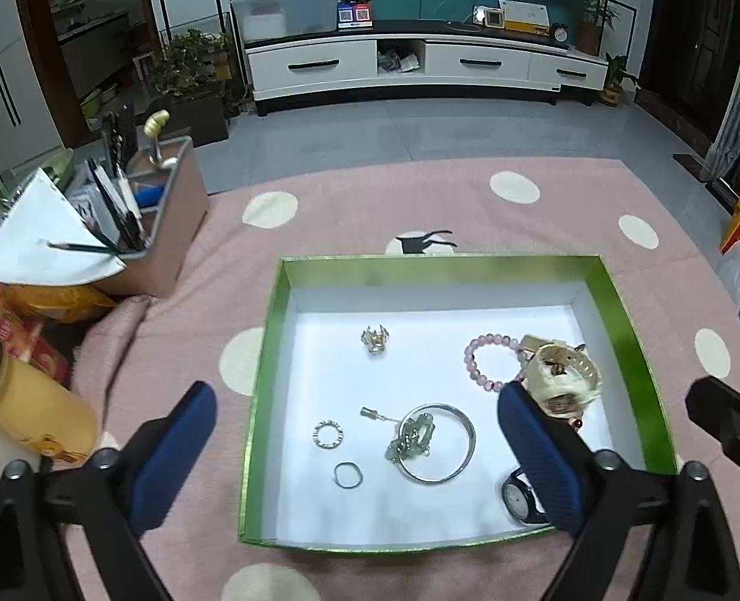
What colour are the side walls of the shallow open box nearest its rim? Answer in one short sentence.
They are green.
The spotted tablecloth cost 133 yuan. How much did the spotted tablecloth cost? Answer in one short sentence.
The spotted tablecloth cost 133 yuan.
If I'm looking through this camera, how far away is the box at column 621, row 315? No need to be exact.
243mm
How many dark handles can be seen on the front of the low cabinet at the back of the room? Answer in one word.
Three
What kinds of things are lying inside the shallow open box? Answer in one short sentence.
The box holds rings, bracelets, watches and a small chain-like piece of jewellery.
